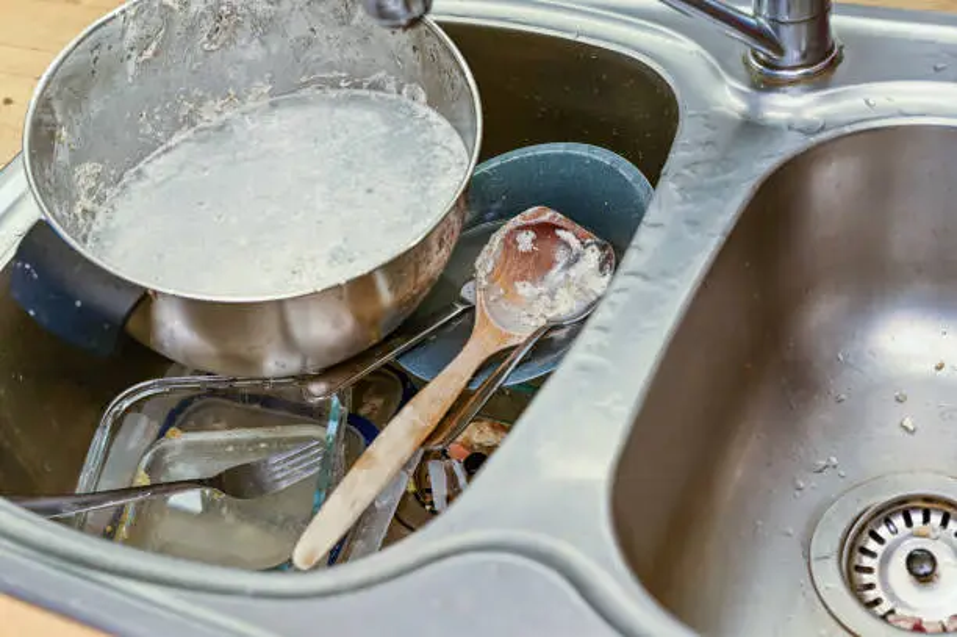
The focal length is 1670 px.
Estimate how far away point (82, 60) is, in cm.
87.3
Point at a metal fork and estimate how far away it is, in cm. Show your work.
Location: (222, 481)
Edge pixels: (10, 500), (319, 462)
Apparent size = √((319 − 10)² + (500 − 462)²) = 311 px
Real size ≈ 16.1 cm
Distance from the camera = focal length × real size / apparent size = 1670 × 16.1 / 311 = 86.5 cm
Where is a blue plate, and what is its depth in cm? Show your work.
Location: (515, 193)
Edge pixels: (418, 374), (602, 149)
Apparent size = √((602 − 418)² + (374 − 149)²) = 291 px
Real size ≈ 16.5 cm
Distance from the camera = focal length × real size / apparent size = 1670 × 16.5 / 291 = 94.7 cm
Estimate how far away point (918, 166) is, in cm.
88.3
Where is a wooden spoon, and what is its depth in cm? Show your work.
Location: (505, 316)
Edge pixels: (296, 564), (577, 226)
Apparent size = √((577 − 296)² + (564 − 226)²) = 440 px
Real size ≈ 23.4 cm
Distance from the camera = focal length × real size / apparent size = 1670 × 23.4 / 440 = 88.8 cm
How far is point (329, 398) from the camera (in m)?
0.88
